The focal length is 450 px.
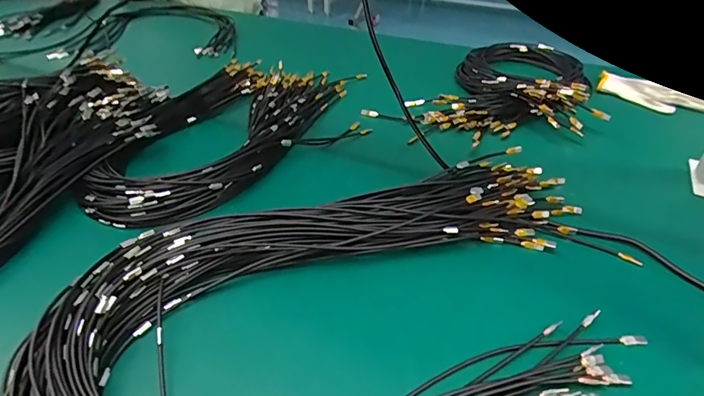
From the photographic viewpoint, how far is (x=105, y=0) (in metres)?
1.400

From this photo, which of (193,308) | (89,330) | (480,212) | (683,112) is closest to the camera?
(89,330)

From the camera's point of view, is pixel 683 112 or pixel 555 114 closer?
pixel 555 114

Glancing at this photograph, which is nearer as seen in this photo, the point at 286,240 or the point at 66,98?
the point at 286,240

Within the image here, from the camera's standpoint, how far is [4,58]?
39.54 inches

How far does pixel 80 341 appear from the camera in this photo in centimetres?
36.9

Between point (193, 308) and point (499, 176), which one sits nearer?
point (193, 308)

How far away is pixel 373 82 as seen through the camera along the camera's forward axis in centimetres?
95.0

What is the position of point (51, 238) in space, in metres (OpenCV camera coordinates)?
(-0.354, 0.048, 0.532)

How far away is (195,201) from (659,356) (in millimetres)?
517

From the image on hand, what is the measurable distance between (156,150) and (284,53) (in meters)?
0.540

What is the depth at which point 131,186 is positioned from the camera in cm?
56.8

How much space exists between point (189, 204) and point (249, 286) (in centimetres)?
15.8

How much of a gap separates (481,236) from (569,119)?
32.5cm

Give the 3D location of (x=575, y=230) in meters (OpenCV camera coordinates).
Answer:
(0.262, 0.038, 0.528)

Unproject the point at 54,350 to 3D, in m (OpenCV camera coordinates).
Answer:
(-0.238, 0.122, 0.361)

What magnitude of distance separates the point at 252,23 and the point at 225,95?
1.453ft

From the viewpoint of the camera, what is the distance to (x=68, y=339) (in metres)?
0.369

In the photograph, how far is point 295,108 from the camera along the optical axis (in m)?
0.785

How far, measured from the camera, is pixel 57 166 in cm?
59.0

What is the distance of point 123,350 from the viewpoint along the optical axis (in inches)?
16.02

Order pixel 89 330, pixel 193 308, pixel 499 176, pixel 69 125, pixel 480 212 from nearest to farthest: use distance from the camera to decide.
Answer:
pixel 89 330, pixel 193 308, pixel 480 212, pixel 499 176, pixel 69 125

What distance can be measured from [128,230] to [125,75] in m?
0.410
